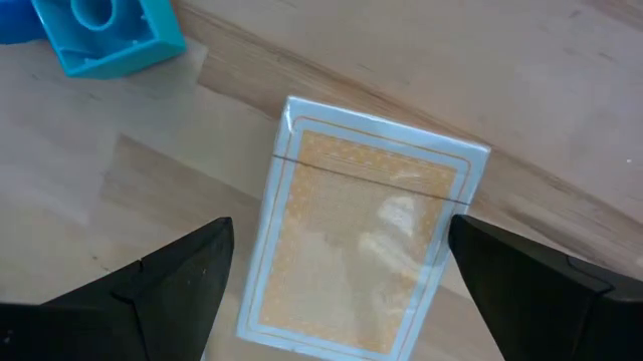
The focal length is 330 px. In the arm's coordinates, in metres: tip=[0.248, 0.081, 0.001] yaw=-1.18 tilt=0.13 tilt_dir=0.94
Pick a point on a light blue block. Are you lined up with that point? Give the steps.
Light blue block: pixel (105, 36)
Spot straight below the gripper: (352, 234)
Offset right in the image ≈ -0.069 m
Offset up in the image ≈ 0.060 m
Image right, in the arm's axes = (cos(yaw), sin(yaw)) = (cos(-1.18), sin(-1.18)) = (0.381, -0.925)
Image up, in the arm's axes = (-sin(yaw), cos(yaw)) = (0.925, 0.381)
Move = offset right · image right + offset up · image up = -0.069 · (0.381, -0.925) + 0.060 · (0.925, 0.381) = (0.029, 0.087) m
New position = tip + move = (0.248, 0.081) + (0.029, 0.087) = (0.277, 0.168) m
Distance to move = √(0.029² + 0.087²) = 0.092 m
Lined up (within 0.02 m)? 0.092 ≥ 0.02, so no
